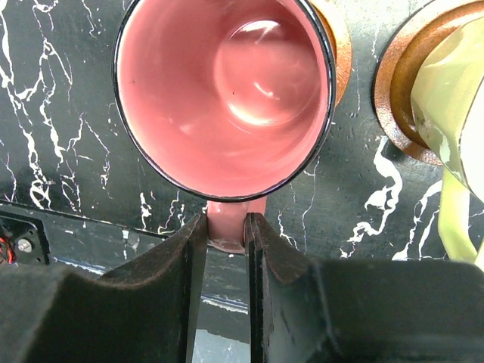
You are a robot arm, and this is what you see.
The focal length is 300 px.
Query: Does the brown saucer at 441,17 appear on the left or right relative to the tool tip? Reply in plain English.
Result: Right, judging by the image.
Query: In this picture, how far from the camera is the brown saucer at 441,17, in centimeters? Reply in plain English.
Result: Roughly 17.5 cm from the viewpoint.
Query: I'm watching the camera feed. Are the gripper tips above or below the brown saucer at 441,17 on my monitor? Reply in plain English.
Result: The gripper tips appear below the brown saucer at 441,17 in the image.
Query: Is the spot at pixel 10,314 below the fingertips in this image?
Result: Yes.
